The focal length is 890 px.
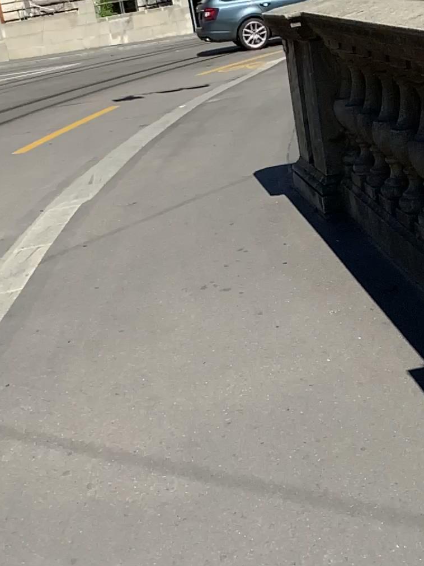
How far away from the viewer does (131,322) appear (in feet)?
12.5

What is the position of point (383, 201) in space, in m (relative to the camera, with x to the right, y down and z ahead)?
(0.78, -0.37, 4.07)

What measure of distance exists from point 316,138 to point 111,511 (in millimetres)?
2881

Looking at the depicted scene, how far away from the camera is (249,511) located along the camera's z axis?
7.70ft

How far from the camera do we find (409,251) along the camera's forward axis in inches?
146

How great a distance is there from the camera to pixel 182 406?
9.83 ft

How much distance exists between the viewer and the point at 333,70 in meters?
4.49

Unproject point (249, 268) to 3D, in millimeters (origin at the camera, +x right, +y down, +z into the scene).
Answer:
(176, -69, 4189)

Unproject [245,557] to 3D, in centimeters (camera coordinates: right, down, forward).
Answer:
(8, 67, 217)

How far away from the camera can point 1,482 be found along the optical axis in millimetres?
2746

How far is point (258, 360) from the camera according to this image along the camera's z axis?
3.23 metres

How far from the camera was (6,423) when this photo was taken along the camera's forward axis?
3115mm

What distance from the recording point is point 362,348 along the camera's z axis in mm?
3149
